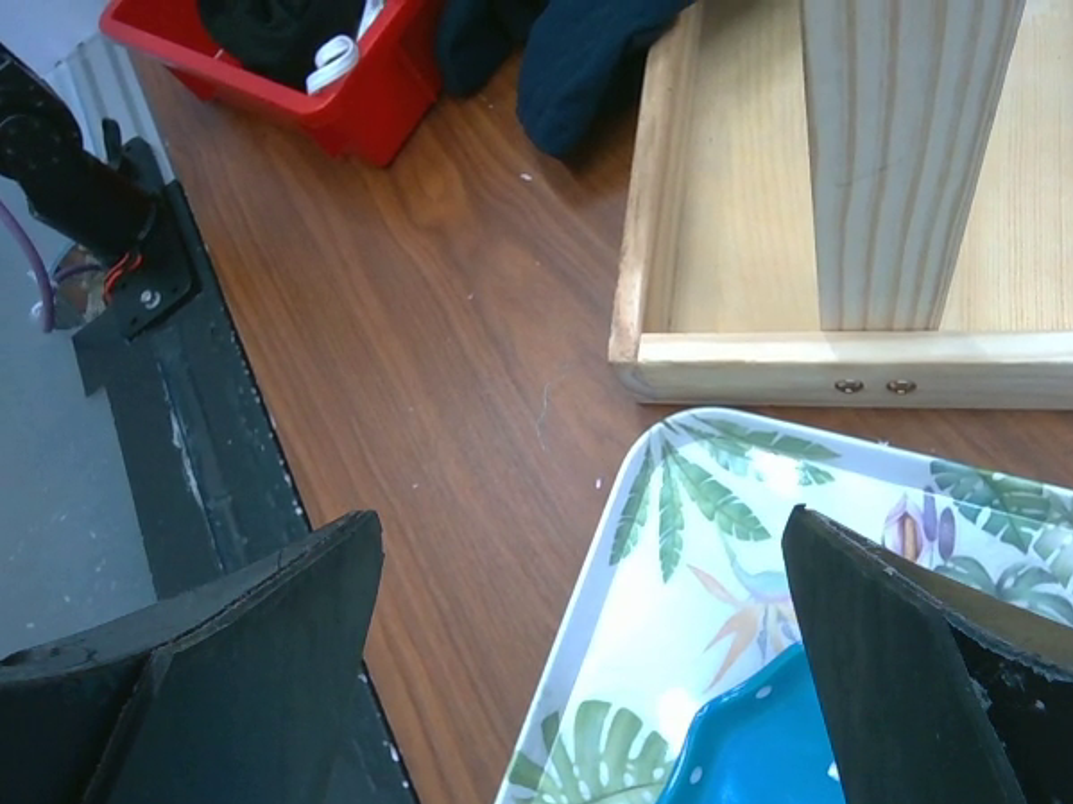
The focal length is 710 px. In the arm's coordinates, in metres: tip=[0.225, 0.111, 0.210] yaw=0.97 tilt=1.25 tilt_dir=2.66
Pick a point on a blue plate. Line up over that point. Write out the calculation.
Blue plate: at (771, 788)
Where the gripper would land: (725, 621)
Offset right in the image: about 0.017 m
Offset up in the image: about -0.069 m
Image right, in the arm's axes = (cos(yaw), sin(yaw)) = (cos(0.97), sin(0.97)) = (0.565, 0.825)
Image up, in the arm's axes = (-sin(yaw), cos(yaw)) = (-0.825, 0.565)
Move = offset right * image right + offset up * image up = 0.017 * (0.565, 0.825) + (-0.069) * (-0.825, 0.565) = (0.067, -0.025) m
New position = tip + move = (0.225, 0.111) + (0.067, -0.025) = (0.292, 0.086) m
Length of the move = sqrt(0.067^2 + (-0.025)^2) = 0.072 m
Lined up already (within 0.02 m)? 0.072 >= 0.02, so no
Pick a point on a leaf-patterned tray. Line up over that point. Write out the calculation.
Leaf-patterned tray: at (663, 520)
Where the gripper would land: (725, 621)
Offset right in the image: about -0.027 m
Offset up in the image: about 0.050 m
Image right, in the arm's axes = (cos(yaw), sin(yaw)) = (cos(0.97), sin(0.97)) = (0.565, 0.825)
Image up, in the arm's axes = (-sin(yaw), cos(yaw)) = (-0.825, 0.565)
Move = offset right * image right + offset up * image up = -0.027 * (0.565, 0.825) + 0.050 * (-0.825, 0.565) = (-0.057, 0.006) m
New position = tip + move = (0.225, 0.111) + (-0.057, 0.006) = (0.168, 0.117) m
Length of the move = sqrt((-0.057)^2 + 0.006^2) = 0.057 m
Lined up already (within 0.02 m)? 0.057 >= 0.02, so no
